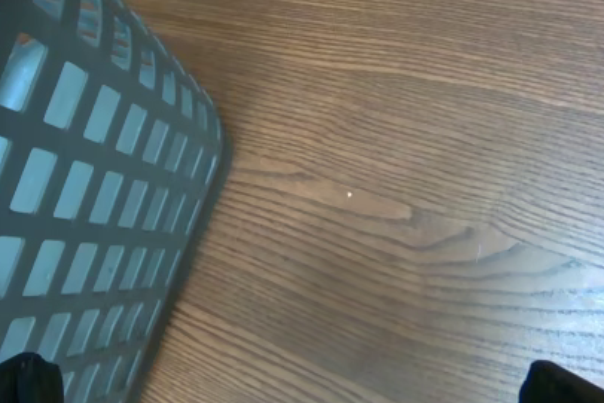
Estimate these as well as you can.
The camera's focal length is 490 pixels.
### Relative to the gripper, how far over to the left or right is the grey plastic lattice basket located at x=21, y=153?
Something like 9.8 cm to the left.

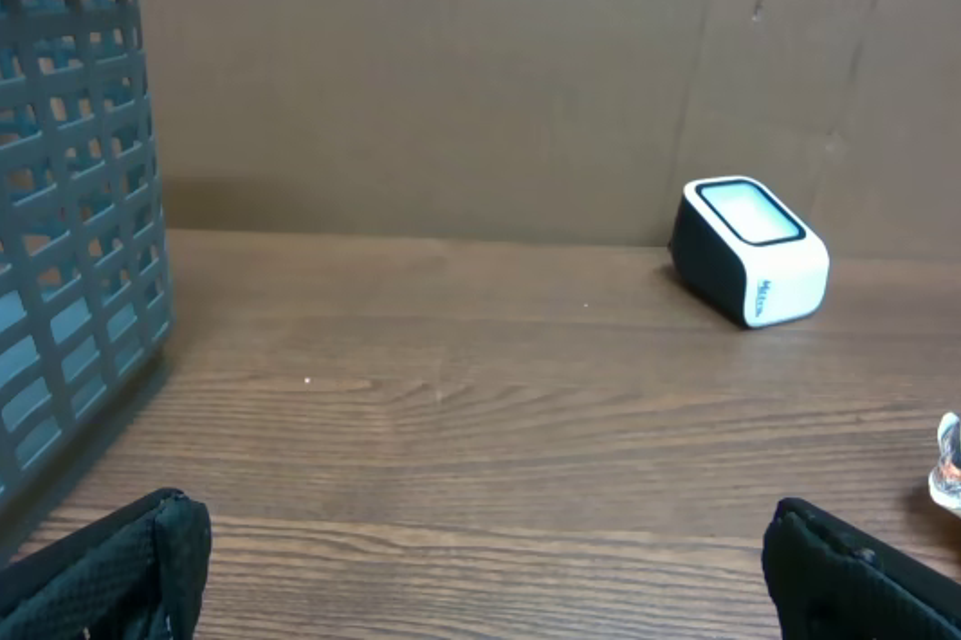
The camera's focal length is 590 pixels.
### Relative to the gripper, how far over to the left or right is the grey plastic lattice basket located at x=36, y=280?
Something like 19.4 cm to the left.

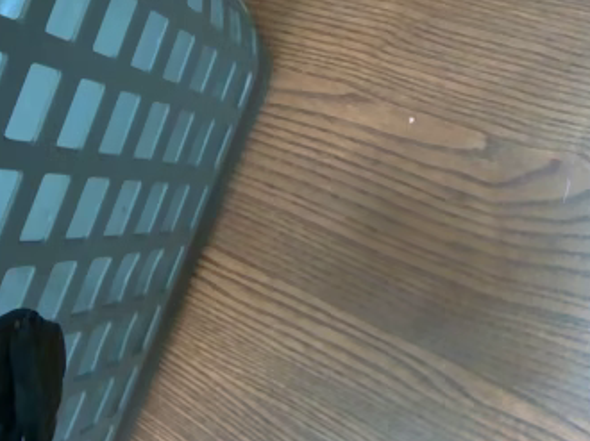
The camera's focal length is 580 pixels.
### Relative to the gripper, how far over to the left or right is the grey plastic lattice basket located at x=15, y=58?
Something like 9.6 cm to the left.

